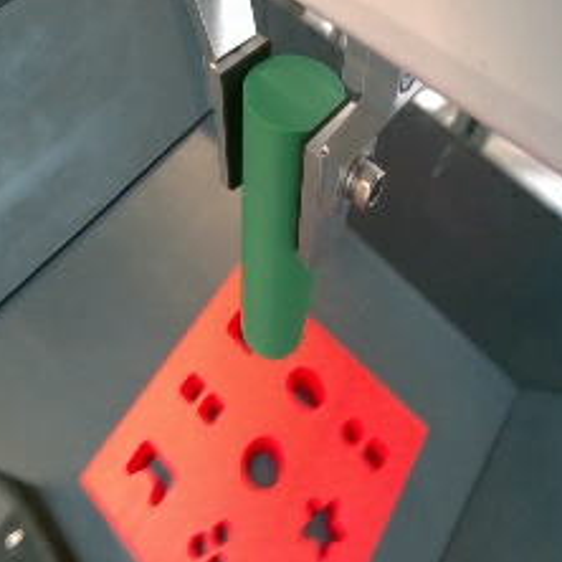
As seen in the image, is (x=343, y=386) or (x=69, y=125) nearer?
(x=343, y=386)

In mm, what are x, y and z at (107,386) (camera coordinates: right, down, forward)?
(-193, 88, 428)

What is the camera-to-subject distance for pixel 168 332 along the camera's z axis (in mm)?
455

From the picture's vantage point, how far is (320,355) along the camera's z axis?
0.403m

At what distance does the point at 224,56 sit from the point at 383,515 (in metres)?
0.322

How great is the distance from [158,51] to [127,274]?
0.242 metres

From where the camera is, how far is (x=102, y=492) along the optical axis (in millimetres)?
343

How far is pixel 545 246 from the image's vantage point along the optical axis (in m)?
0.376

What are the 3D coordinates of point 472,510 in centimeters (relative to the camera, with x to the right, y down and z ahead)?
(18.8, 16.9, 39.6)

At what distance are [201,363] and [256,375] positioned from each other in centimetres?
5.7

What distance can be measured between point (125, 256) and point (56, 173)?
11.5 centimetres

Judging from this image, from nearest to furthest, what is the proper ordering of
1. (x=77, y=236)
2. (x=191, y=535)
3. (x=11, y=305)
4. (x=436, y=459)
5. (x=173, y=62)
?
(x=191, y=535), (x=436, y=459), (x=11, y=305), (x=77, y=236), (x=173, y=62)

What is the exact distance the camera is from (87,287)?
47.1cm

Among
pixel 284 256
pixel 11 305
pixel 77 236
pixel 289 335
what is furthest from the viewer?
pixel 77 236

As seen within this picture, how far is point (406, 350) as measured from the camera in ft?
1.518

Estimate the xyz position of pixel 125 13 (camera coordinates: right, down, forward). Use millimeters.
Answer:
(-208, -267, 511)

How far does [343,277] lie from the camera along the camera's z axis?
49.4cm

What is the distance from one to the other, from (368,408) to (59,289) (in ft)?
1.226

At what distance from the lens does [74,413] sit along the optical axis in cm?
41.5

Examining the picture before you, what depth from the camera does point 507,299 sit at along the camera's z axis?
16.57 inches

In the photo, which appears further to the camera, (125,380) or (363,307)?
(363,307)

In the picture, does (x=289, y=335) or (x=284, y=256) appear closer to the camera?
(x=284, y=256)

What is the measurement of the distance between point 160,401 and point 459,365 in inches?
13.01
